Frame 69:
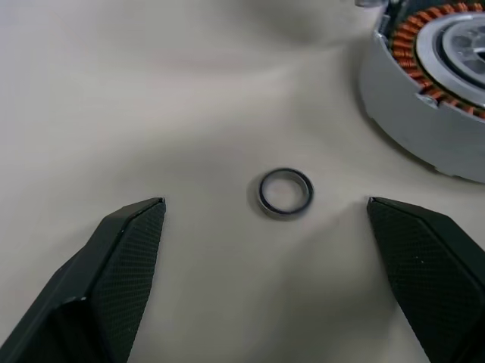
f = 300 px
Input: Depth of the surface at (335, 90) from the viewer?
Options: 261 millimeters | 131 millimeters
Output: 131 millimeters
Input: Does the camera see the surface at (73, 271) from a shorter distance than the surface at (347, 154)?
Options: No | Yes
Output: Yes
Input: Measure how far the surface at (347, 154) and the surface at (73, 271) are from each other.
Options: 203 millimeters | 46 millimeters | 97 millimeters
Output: 97 millimeters
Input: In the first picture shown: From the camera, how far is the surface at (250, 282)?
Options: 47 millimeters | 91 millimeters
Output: 91 millimeters
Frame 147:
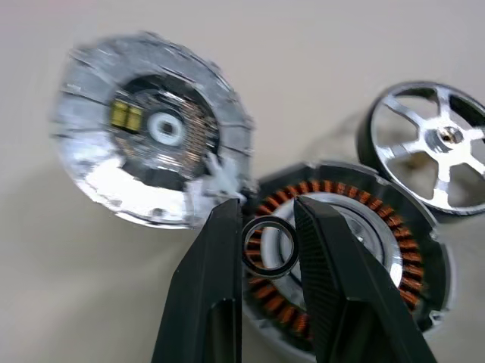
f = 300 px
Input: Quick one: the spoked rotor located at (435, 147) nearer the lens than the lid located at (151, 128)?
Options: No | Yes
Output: No
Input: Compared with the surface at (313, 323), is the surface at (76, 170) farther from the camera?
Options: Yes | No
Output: Yes
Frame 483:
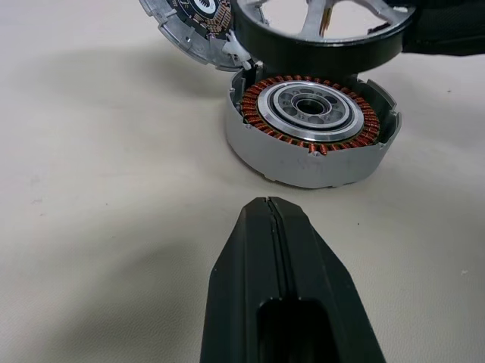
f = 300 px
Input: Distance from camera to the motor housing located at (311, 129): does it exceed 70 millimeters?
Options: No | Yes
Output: Yes
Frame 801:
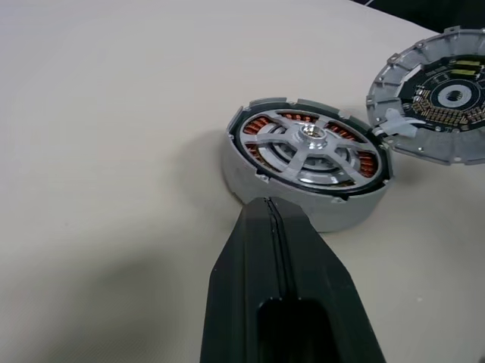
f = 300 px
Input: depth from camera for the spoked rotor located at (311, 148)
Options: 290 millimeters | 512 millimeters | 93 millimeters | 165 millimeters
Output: 165 millimeters
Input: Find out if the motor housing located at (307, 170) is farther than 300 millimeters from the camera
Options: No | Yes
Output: No
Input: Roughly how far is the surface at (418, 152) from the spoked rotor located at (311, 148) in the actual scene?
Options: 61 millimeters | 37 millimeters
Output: 61 millimeters
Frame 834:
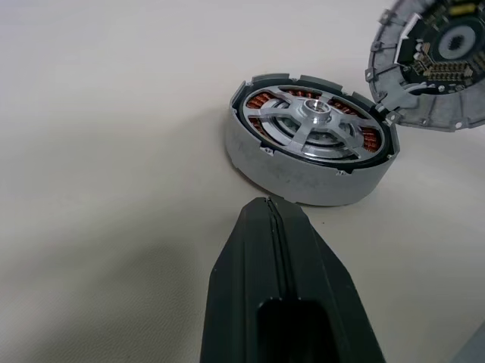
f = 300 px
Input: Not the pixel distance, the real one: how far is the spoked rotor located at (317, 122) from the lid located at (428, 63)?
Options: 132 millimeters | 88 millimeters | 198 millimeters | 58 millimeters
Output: 58 millimeters
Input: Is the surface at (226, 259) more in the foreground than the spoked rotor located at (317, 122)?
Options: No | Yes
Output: Yes
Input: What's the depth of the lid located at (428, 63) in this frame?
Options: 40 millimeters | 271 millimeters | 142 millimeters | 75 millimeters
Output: 142 millimeters
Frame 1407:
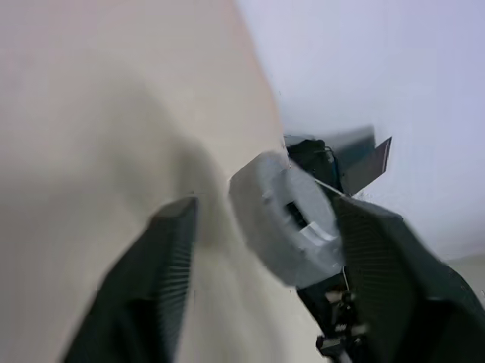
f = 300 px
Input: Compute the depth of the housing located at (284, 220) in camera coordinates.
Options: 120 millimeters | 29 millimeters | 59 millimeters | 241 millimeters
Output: 120 millimeters
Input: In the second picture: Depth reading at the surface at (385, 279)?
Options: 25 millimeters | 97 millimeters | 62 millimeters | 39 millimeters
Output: 62 millimeters
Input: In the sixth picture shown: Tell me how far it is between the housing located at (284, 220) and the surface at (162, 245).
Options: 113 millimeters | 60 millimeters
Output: 60 millimeters
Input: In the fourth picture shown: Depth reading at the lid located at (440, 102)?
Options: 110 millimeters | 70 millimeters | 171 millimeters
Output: 171 millimeters
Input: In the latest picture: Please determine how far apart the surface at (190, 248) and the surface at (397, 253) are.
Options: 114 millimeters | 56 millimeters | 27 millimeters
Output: 56 millimeters
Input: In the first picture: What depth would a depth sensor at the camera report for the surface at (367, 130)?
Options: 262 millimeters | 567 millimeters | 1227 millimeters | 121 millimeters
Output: 121 millimeters
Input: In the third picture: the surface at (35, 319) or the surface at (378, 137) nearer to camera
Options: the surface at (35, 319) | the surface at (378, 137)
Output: the surface at (35, 319)
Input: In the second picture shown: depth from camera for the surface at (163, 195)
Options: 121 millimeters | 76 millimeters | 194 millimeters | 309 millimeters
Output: 121 millimeters
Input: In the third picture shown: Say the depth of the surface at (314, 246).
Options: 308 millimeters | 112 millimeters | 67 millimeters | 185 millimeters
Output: 67 millimeters
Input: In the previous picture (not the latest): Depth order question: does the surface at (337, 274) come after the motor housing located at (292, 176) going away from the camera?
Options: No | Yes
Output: No
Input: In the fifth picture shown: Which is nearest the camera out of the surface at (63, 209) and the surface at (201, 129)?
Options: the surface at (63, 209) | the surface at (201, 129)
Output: the surface at (63, 209)
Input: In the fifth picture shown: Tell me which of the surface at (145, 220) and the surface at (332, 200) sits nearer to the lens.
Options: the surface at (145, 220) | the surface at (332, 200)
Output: the surface at (145, 220)
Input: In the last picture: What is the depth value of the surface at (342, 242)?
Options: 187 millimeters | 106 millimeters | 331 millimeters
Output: 106 millimeters
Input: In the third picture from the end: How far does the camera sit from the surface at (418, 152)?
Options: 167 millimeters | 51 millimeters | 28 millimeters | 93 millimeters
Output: 167 millimeters
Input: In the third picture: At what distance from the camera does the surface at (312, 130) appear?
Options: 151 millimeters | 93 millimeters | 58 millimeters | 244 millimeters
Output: 151 millimeters
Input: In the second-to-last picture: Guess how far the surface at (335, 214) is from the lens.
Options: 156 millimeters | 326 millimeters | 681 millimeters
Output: 156 millimeters
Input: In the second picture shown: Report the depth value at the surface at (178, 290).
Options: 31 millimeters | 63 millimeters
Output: 63 millimeters
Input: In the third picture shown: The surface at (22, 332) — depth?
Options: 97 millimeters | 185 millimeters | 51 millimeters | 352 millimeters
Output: 97 millimeters
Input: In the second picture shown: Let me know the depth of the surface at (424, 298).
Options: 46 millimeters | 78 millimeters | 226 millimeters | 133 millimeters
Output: 133 millimeters
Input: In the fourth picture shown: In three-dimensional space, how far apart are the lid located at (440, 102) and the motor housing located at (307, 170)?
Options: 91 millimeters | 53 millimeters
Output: 91 millimeters
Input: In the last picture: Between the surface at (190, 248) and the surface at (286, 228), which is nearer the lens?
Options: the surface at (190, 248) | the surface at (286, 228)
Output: the surface at (190, 248)
